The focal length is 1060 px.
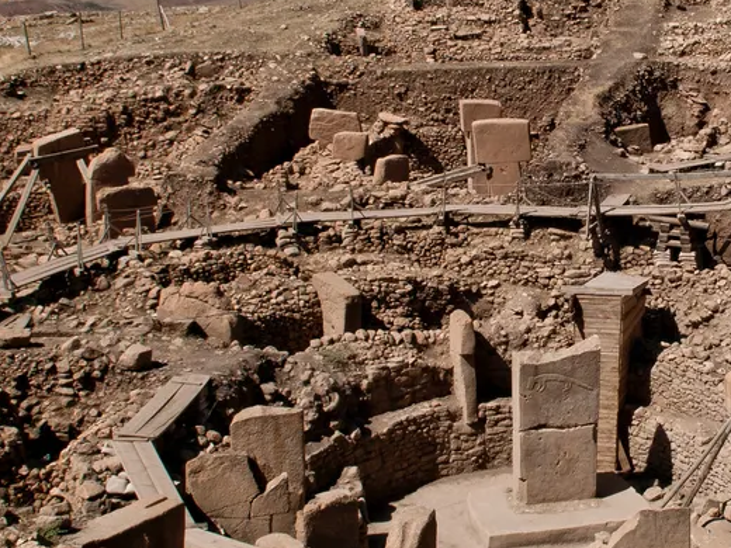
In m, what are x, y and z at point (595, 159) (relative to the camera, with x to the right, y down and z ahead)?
(4.09, -2.04, 18.65)

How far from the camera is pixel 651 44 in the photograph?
22.9 meters

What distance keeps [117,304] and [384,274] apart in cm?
370

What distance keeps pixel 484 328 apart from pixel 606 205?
374 cm

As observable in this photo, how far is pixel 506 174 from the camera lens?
64.9 ft

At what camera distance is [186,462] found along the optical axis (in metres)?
11.0

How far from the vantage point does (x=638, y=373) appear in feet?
46.5

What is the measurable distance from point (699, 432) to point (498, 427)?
259cm

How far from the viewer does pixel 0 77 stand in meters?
23.0

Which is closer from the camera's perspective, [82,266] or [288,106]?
[82,266]

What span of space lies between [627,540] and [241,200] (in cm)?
1110

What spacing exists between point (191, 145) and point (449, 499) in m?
10.7

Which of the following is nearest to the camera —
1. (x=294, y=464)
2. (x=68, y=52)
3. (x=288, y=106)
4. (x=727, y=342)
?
(x=294, y=464)

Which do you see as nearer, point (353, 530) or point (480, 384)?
point (353, 530)

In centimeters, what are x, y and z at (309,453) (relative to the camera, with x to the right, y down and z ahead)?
(-62, 204, 1226)

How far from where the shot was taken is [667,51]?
22.8m

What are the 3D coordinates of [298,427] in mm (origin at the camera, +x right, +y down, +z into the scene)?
(-685, 1611, 11298)

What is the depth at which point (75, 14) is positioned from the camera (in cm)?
3139

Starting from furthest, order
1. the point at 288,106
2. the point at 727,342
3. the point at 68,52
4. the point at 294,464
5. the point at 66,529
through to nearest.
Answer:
the point at 68,52 → the point at 288,106 → the point at 727,342 → the point at 294,464 → the point at 66,529

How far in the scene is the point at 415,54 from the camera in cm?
2402

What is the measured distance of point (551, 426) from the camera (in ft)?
39.7

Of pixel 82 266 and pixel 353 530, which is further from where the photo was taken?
pixel 82 266

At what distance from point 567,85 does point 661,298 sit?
796 centimetres
